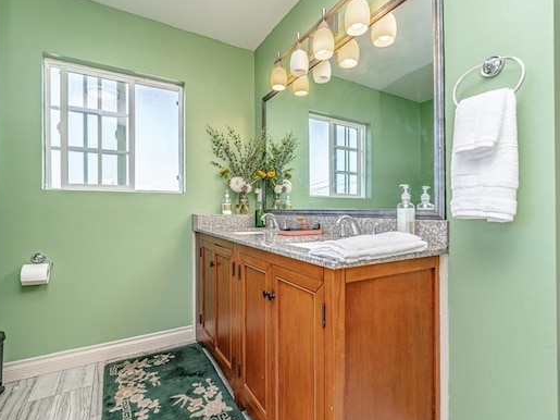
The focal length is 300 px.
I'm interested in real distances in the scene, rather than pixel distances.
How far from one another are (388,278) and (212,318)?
1.40 metres

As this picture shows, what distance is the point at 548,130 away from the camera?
36.9 inches

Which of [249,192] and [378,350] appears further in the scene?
[249,192]

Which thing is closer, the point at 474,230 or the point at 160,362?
the point at 474,230

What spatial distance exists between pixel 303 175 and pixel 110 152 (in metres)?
1.49

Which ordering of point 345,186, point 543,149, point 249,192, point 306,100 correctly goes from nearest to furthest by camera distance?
point 543,149 < point 345,186 < point 306,100 < point 249,192

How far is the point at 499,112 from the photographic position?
958 mm

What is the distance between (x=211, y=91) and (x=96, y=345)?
218 centimetres

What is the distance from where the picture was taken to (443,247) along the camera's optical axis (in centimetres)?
122

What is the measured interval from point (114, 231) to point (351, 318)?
1933mm

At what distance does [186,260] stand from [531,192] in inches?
88.8

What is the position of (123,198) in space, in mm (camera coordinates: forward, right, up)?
(2255, -1179, 86)

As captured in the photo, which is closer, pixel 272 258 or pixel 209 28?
pixel 272 258

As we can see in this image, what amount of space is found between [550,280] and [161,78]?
2.67 m

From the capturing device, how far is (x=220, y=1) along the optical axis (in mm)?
2176

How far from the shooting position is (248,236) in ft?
5.83

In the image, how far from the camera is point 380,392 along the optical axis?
3.46 ft

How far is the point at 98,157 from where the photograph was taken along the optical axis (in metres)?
2.24

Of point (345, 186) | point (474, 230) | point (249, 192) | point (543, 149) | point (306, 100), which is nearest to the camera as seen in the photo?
point (543, 149)

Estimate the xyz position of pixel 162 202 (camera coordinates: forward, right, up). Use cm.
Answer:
(239, -94, 6)

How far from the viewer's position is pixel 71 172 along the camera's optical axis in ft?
7.06

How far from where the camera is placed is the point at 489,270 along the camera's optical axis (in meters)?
1.09

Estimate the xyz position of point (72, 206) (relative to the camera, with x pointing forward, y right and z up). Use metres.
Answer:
(2.09, -1.45, 0.03)
